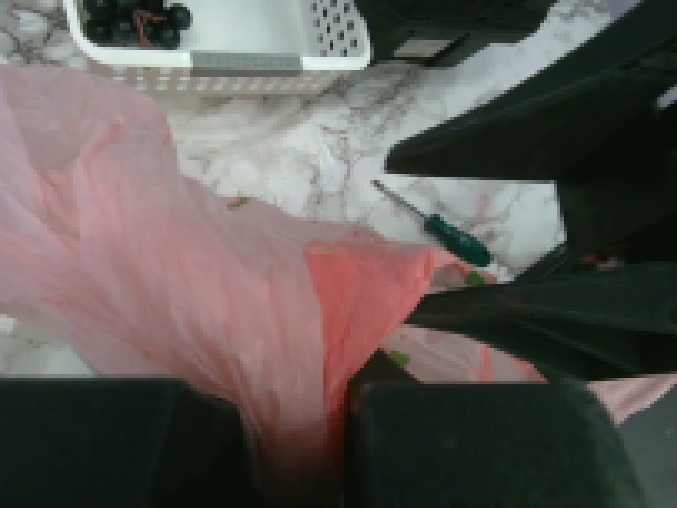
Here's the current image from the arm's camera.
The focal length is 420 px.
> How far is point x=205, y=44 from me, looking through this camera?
353mm
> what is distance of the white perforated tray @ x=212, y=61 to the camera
272mm
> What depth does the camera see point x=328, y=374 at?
80mm
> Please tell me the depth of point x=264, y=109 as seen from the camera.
376mm
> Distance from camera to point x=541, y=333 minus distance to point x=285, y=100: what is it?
-242mm
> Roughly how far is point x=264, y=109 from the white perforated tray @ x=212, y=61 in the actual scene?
105mm
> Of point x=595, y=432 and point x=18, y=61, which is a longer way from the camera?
point x=18, y=61
